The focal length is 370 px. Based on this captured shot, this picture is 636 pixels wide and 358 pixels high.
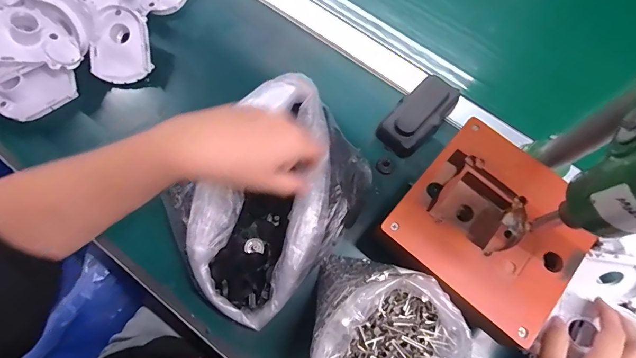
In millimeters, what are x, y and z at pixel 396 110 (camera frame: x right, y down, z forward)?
(91, -80, 428)

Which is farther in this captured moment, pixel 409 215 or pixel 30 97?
pixel 30 97

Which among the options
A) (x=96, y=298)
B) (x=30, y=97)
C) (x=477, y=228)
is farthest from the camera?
(x=96, y=298)

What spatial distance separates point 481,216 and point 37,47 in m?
0.504

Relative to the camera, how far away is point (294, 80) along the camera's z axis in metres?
0.364

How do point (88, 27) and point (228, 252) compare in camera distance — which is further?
point (88, 27)

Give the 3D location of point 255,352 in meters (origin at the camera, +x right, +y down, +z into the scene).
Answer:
(-0.059, 0.166, 0.348)

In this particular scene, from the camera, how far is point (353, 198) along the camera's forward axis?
365mm

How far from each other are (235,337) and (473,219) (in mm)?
259

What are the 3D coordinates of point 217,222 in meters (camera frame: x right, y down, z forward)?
(-0.095, 0.041, 0.347)

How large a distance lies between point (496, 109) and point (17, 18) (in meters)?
1.104

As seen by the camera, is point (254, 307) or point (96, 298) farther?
point (96, 298)

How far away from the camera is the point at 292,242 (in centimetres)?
33.2

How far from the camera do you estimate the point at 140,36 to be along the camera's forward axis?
42.5 centimetres

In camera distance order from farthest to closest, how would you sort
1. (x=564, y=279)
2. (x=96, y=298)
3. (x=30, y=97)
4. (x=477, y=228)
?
(x=96, y=298) > (x=30, y=97) > (x=477, y=228) > (x=564, y=279)

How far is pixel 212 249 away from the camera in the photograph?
0.344 metres

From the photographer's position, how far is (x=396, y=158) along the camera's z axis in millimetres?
428

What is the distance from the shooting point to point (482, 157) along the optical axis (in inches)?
13.70

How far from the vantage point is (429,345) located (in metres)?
0.281

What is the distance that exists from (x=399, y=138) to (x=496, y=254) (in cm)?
16.1

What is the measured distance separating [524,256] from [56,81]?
1.699 feet

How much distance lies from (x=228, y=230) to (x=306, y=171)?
0.096 meters

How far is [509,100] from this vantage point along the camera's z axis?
1.038 m
